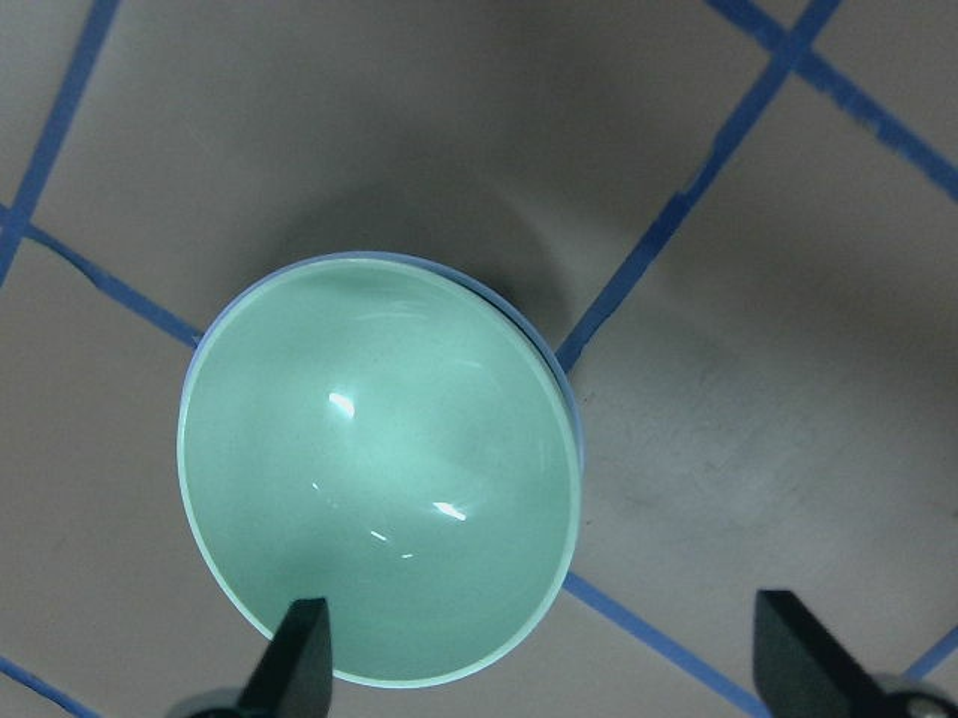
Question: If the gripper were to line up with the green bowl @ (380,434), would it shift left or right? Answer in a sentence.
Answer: The lateral correction needed for the green bowl is to the left.

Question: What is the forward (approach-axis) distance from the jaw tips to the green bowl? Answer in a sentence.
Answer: To be level with the green bowl, the gripper must still advance 157 millimetres.

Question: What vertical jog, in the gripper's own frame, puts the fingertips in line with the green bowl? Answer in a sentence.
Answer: In the gripper frame, the vertical correction needed to align with the green bowl is 7 millimetres up.

